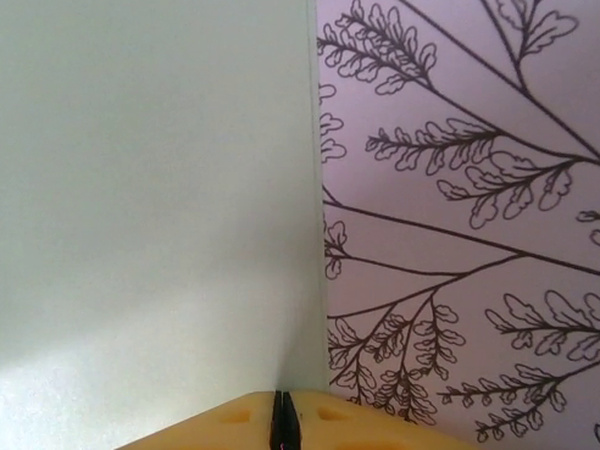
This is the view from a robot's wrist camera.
Q1. is the camera less than 0.06 meters away from the spot at pixel (x=95, y=326)
Yes or no?
A1. no

Q2. Calculate the distance from the paper plane at (x=106, y=182) to the spot at pixel (x=314, y=5). Roughly is fine.
A2. 0.05 meters

Q3. distance from camera to the spot at pixel (x=225, y=288)? Roughly is fine.
A3. 0.09 meters

Q4. distance the spot at pixel (x=81, y=342) and the spot at pixel (x=95, y=326)
Roughly is fine.
A4. 0.01 meters

Q5. What is the distance between the camera and the paper plane at (x=106, y=182)? Roughly is fine.
A5. 0.10 meters

Q6. What depth does the camera see the spot at pixel (x=43, y=171) at? Roughly is fine.
A6. 0.10 meters

Q7. Length of the straight line joining the spot at pixel (x=566, y=329) and the spot at pixel (x=43, y=171)? Roughly is fine.
A7. 0.10 meters

